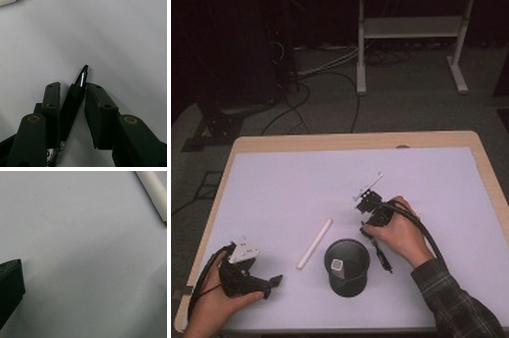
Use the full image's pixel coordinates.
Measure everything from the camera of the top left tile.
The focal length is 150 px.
[request] Does the spot at pixel (149, 54) appear closer to the camera than the black pen near (77, 91) in this picture? Return a boolean.
[reply] false
[request] Which one is closer up, the spot at pixel (33, 130) or the spot at pixel (122, 32)?
[reply] the spot at pixel (33, 130)
[request] How far off is the spot at pixel (163, 139) from whoever took this picture?
[reply] 0.116 m
[request] Is it more than 0.17 m from the camera to the spot at pixel (97, 68)? Return a boolean.
[reply] false
[request] Compute the norm of the vector from the black pen near (77, 91) to the spot at pixel (149, 54).
[reply] 0.063 m
[request] What distance is the spot at pixel (142, 103) from the camera at?
[reply] 0.118 m
[request] The spot at pixel (84, 17) closer than 0.05 m to the lens? Return a boolean.
[reply] false
[request] Calculate the distance from the spot at pixel (122, 32) to the spot at pixel (97, 68).
[reply] 0.034 m
